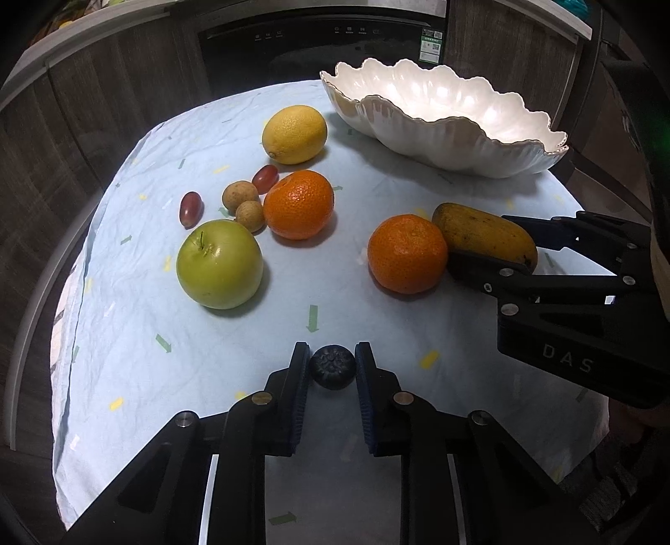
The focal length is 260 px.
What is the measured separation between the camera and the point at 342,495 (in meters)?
0.088

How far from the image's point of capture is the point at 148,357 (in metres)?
0.123

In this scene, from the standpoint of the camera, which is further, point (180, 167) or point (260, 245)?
point (180, 167)

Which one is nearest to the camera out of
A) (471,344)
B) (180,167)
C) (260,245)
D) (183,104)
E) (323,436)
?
(323,436)

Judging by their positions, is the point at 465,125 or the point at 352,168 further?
the point at 352,168

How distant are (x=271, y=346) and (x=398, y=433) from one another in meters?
0.083

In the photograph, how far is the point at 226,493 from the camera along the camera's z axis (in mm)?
39

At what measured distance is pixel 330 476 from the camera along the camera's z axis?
9.4 cm

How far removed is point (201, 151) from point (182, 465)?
0.303 meters

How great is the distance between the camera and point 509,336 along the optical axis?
0.076m

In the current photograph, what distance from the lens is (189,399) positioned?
112mm

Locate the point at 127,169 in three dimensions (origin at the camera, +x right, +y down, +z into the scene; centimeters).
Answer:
(-27.7, -15.7, 23.9)

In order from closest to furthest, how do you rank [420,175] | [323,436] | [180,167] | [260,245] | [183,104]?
[323,436]
[260,245]
[420,175]
[180,167]
[183,104]

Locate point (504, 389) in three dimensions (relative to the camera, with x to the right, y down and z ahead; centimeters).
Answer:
(9.4, 5.7, 10.8)

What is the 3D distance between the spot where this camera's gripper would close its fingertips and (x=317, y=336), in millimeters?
11

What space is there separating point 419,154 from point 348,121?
0.075 meters

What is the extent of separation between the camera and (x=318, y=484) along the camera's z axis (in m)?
0.092

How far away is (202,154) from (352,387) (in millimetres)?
278

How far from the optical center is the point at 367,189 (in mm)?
194

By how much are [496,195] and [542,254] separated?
0.070 metres

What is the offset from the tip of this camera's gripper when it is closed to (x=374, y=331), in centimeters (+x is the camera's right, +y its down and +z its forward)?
(2.3, -1.0, 0.1)

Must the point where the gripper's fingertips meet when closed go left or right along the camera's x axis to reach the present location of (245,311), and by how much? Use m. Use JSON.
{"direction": "left", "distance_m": 0.049}

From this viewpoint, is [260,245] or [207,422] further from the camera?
[260,245]

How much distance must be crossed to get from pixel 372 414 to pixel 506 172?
8.24 inches

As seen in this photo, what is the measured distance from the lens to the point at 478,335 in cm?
12.7

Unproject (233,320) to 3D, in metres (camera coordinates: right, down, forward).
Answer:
(-0.056, 0.020, 0.137)

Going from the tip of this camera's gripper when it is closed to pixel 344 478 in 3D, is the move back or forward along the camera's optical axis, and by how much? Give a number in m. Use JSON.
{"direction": "back", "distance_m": 0.037}
